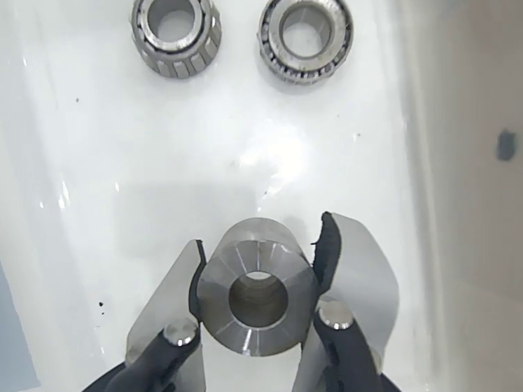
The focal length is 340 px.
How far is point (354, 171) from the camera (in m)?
0.156
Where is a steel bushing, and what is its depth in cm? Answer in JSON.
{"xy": [176, 29], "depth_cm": 14.5}
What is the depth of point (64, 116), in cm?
15.5
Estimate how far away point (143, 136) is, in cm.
15.6
